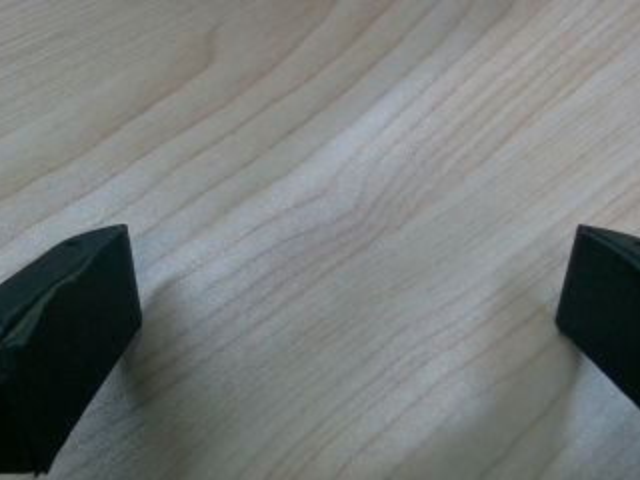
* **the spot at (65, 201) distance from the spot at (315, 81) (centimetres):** 6.7
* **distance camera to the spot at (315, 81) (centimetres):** 11.3
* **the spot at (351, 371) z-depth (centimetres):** 8.3
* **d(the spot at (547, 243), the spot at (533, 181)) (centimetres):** 1.6
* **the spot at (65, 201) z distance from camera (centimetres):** 9.7
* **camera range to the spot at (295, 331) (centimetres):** 8.6
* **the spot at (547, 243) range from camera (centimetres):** 9.5
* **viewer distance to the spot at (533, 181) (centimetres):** 10.2
